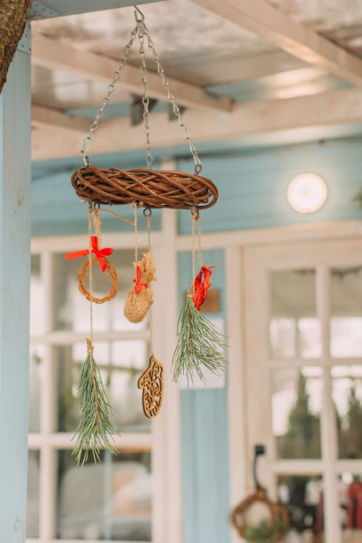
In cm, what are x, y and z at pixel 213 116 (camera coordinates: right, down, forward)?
(16, -75, 348)

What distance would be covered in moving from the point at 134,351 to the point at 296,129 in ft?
5.01

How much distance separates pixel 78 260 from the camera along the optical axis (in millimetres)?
4227

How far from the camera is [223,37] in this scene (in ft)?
9.42

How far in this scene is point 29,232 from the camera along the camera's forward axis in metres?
1.83

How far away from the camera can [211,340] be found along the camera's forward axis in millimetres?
1731

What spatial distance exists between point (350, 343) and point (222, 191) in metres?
1.07

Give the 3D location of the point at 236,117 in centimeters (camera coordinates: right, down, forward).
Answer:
(26, -74, 344)

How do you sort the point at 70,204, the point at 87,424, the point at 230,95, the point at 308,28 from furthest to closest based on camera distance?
1. the point at 70,204
2. the point at 230,95
3. the point at 308,28
4. the point at 87,424

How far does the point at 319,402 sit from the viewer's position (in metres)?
3.71

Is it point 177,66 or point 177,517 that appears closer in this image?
point 177,66

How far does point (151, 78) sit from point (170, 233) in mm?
1115

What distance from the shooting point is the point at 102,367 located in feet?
13.3

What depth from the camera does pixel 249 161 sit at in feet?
12.9

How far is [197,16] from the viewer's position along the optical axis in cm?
270

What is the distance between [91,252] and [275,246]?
219cm

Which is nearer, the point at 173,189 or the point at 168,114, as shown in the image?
the point at 173,189

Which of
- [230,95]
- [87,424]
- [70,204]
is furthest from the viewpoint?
[70,204]

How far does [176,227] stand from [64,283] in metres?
0.76

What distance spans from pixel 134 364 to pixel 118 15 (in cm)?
201

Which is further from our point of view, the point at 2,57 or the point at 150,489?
the point at 150,489

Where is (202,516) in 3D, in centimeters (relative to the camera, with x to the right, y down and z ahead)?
(11, 130, 380)

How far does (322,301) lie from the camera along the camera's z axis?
12.3 ft
